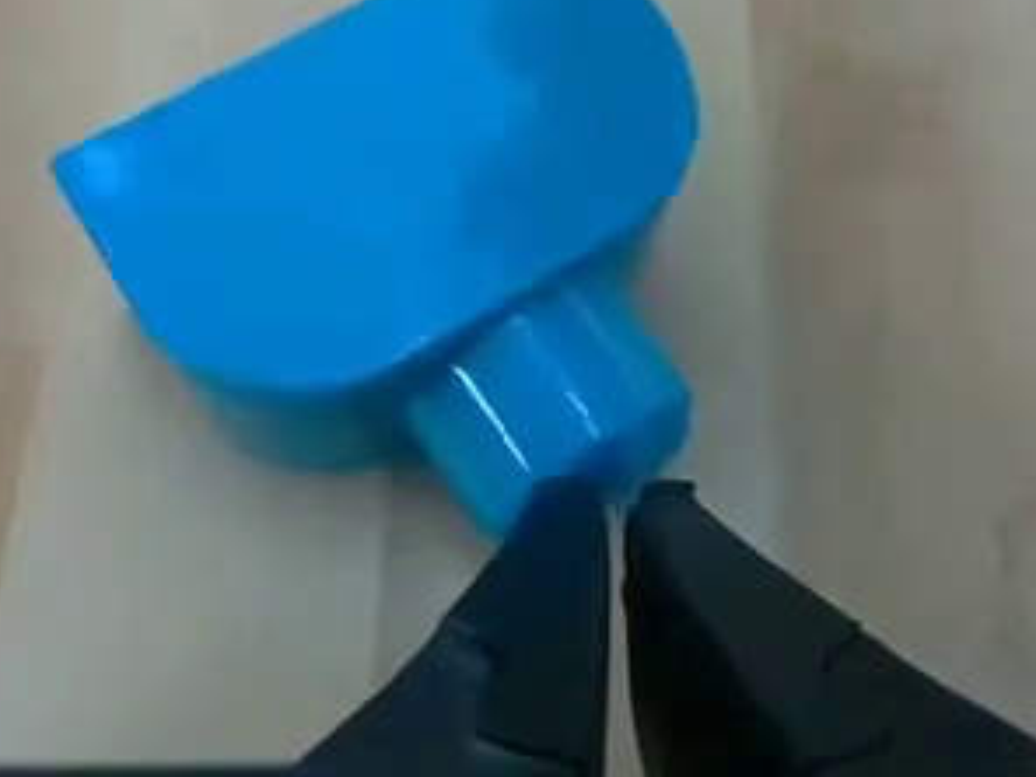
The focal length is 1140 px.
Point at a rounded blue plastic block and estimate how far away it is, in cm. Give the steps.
Location: (369, 215)
Edge pixels: (208, 389), (692, 144)
Apparent size = sqrt((692 - 208)**2 + (389 - 144)**2) = 542 px
Physical size ~ 5.3 cm
Depth = focal length * physical size / apparent size = 1140 * 5.3 / 542 = 11.1 cm
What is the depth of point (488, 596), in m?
0.08
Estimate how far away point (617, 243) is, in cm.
11.2
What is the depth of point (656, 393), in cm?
11.0
